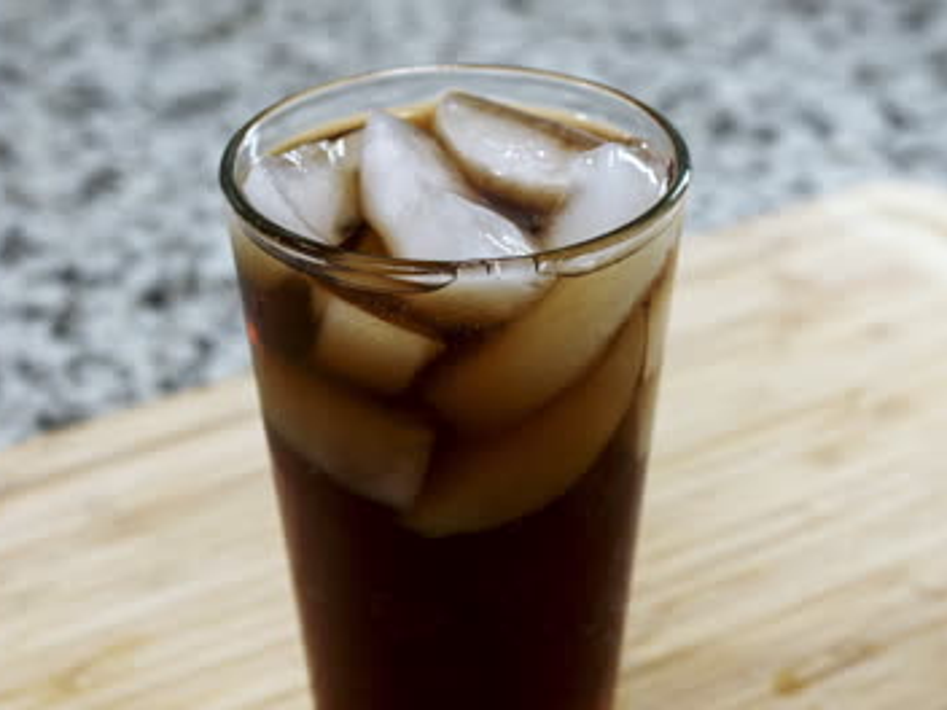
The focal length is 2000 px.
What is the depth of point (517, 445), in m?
0.384
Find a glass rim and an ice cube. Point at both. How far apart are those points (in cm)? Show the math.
Glass rim: at (423, 264), depth: about 35.3 cm
Ice cube: at (544, 345), depth: about 37.2 cm
Difference in the image plane: about 2.6 cm
Depth difference = 37.2 - 35.3 = 1.9 cm
Straight-line distance = sqrt(difference in the image plane^2 + depth difference^2) = sqrt(2.6^2 + 1.9^2) = 3.2 cm
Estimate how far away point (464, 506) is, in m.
0.389
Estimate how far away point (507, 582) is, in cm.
40.4
